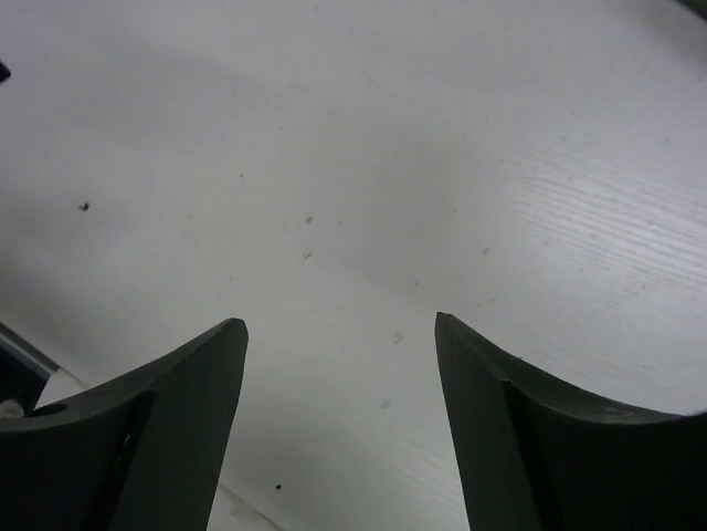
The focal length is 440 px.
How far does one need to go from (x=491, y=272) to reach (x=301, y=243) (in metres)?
0.138

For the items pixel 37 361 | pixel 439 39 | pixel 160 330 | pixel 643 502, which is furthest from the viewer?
pixel 37 361

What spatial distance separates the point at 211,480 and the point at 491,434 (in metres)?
0.072

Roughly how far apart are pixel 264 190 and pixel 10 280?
0.267 m

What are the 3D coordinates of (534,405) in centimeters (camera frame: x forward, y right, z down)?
(7.3, 3.0, 2.3)

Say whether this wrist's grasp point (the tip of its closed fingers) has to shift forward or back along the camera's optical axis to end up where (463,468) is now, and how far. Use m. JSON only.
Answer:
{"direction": "back", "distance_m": 0.035}

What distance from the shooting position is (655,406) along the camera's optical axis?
256mm

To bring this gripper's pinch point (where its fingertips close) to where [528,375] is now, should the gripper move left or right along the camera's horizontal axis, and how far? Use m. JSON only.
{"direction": "right", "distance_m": 0.041}

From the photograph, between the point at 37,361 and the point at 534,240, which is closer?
the point at 534,240

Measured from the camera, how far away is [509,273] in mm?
286

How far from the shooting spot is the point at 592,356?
0.878ft

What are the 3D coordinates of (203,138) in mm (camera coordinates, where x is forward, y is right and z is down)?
(362, -126, -108)

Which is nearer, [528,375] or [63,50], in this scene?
[528,375]

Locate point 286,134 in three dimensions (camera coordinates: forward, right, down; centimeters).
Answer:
(34.1, -5.4, -10.5)

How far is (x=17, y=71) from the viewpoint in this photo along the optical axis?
1.410ft

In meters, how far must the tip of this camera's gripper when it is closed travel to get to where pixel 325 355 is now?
0.171

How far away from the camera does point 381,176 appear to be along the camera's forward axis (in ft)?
1.040

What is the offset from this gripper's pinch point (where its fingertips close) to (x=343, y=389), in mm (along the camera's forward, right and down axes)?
(159, -4, 66)

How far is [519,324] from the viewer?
281mm

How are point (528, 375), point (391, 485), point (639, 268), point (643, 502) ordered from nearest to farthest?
point (643, 502), point (528, 375), point (639, 268), point (391, 485)

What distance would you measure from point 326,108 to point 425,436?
0.248 m

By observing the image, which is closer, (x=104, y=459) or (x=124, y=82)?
(x=104, y=459)

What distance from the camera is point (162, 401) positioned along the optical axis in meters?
0.085

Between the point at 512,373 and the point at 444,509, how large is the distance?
232 millimetres

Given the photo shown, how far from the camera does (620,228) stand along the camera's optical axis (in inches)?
10.68

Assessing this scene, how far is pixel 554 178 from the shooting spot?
285mm

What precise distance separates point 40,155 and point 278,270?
0.903 ft
